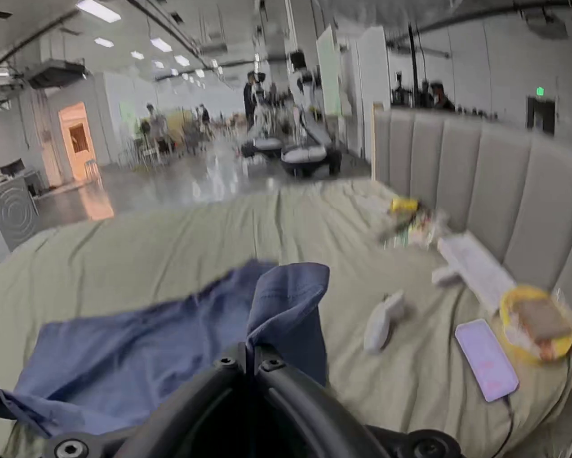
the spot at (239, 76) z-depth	643.0 cm
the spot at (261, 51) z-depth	620.0 cm
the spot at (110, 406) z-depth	27.3 cm
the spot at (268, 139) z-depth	408.3 cm
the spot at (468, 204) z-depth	60.9 cm
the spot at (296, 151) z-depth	300.0 cm
